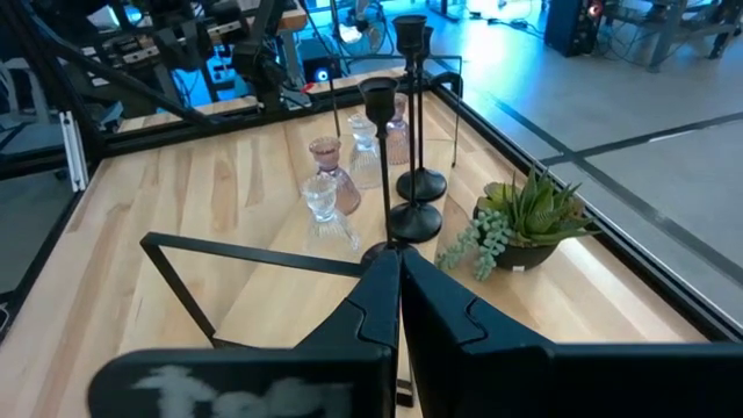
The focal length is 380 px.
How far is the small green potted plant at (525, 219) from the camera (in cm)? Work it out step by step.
True size ≈ 15.4 cm
Edges: (447, 248), (579, 200)
Size in the image = √((579 − 447)² + (248 − 200)²) = 140 px
Depth = focal length × true size / size in the image = 380 × 15.4 / 140 = 41.8 cm
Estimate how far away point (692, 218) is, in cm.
163.6
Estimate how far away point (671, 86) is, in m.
2.621
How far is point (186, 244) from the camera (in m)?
0.273
